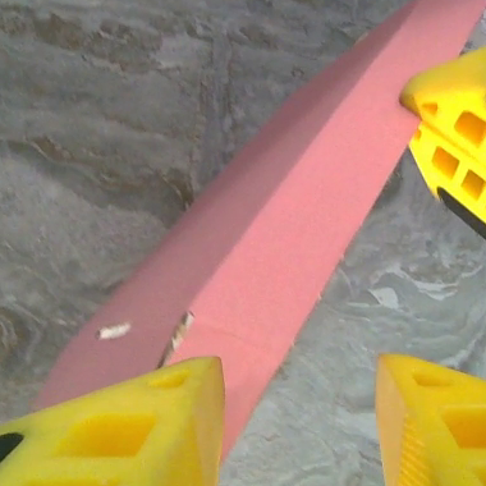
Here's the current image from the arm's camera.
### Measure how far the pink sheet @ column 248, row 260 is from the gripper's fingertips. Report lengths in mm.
42mm.

